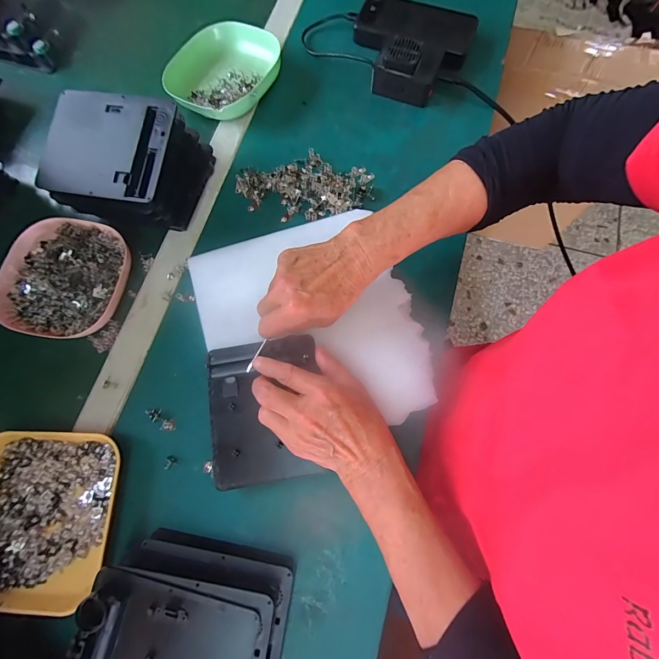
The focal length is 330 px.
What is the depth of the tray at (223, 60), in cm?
43.7
